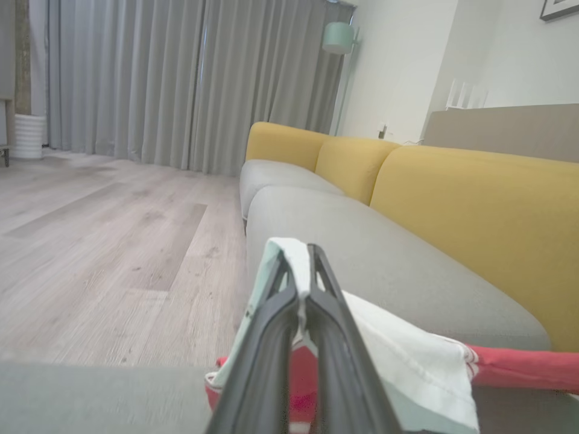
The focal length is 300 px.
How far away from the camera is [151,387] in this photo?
0.25 meters

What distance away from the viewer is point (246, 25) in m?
3.10

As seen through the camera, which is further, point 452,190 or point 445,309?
point 452,190

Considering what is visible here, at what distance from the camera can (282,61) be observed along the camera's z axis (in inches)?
128.13

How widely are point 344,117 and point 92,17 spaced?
2.67 meters

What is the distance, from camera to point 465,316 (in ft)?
1.67

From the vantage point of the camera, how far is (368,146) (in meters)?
1.68

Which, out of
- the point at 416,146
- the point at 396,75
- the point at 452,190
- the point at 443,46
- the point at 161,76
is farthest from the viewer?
the point at 161,76

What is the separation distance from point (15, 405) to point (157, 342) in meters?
0.64

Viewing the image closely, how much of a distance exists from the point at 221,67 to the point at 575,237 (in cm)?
335.0

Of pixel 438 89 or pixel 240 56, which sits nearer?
pixel 438 89

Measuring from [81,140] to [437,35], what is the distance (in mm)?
3445

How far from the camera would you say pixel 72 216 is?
151.8 centimetres

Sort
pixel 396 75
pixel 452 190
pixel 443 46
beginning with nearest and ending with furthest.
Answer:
pixel 452 190
pixel 443 46
pixel 396 75

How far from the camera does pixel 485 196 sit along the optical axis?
2.712ft

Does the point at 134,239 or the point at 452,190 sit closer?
the point at 452,190

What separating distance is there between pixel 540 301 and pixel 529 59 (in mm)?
1346

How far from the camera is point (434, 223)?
1.02 meters

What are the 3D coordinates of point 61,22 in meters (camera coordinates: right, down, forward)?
(-2.220, -1.896, 2.877)

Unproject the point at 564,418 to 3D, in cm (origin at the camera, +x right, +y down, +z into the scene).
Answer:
(28.7, 21.0, 27.2)

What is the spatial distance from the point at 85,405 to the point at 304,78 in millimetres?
3562

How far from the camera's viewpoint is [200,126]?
3.32m

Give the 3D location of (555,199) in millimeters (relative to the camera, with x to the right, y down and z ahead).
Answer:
(608, -40, 634)
